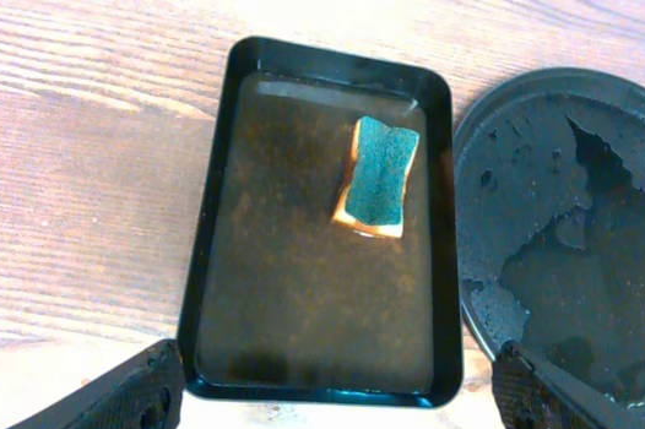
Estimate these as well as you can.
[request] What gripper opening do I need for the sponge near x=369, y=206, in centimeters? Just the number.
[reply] 4.8
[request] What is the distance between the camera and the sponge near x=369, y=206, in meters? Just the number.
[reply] 0.307
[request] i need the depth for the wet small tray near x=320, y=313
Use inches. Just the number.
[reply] 11.6
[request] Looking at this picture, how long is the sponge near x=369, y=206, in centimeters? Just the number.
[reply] 9.0
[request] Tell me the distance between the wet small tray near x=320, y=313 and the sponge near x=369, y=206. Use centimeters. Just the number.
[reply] 8.8
